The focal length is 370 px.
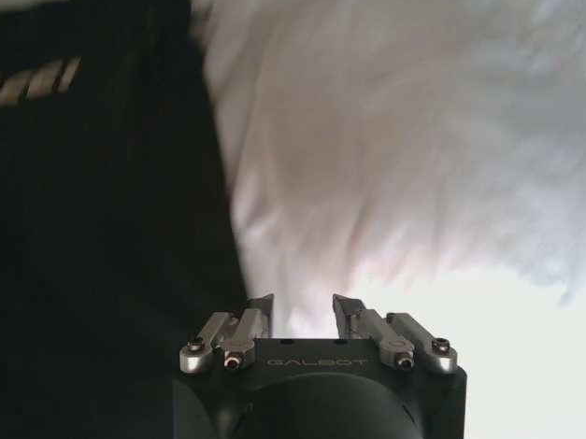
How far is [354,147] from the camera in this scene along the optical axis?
314 millimetres

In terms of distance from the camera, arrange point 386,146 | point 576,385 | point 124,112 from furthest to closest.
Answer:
point 124,112 > point 386,146 > point 576,385

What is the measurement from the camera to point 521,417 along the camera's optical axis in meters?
0.24

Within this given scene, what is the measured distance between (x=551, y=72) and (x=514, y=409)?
24.8cm

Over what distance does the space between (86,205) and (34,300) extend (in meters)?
0.09

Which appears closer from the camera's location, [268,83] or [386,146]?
[386,146]

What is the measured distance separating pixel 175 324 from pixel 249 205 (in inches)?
4.26

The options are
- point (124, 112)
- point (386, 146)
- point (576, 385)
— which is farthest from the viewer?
point (124, 112)

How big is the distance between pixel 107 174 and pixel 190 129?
0.279 ft

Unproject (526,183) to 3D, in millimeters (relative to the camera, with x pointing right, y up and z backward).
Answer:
(165, 26, -260)

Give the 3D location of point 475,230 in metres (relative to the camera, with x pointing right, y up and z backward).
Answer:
(0.132, -0.008, -0.266)

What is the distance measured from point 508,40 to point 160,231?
13.33 inches

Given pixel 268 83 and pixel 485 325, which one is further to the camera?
pixel 268 83

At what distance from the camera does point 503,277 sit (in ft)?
0.83

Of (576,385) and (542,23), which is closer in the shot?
(576,385)

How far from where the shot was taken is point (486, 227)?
0.27m

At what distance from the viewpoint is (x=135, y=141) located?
339 mm

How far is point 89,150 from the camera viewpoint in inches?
13.25

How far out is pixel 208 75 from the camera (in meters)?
0.40

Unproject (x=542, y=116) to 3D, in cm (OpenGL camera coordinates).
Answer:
(18.0, 7.5, -26.5)

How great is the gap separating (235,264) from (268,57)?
0.781 feet

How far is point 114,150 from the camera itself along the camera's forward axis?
335mm

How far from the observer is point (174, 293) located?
270mm
